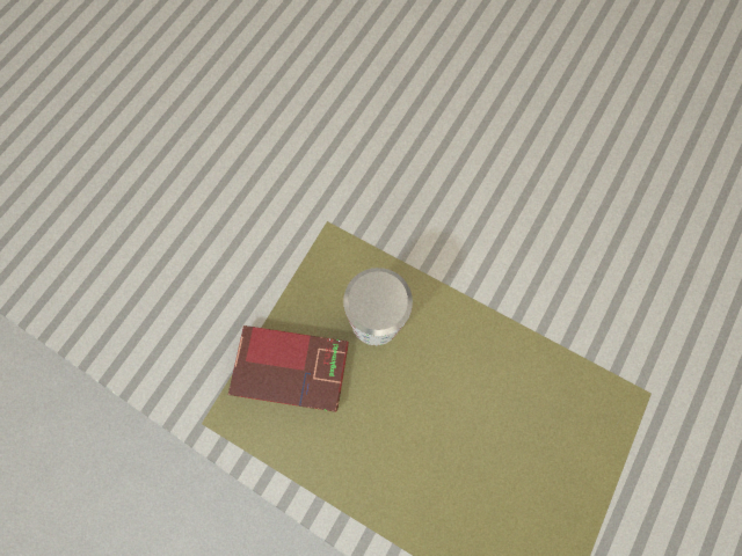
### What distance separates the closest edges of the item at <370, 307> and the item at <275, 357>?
11 mm

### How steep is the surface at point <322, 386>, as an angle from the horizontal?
0 degrees

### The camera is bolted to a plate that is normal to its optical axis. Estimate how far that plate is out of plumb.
77 degrees

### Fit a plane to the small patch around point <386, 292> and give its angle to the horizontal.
0 degrees

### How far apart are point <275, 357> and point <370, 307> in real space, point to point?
152 mm

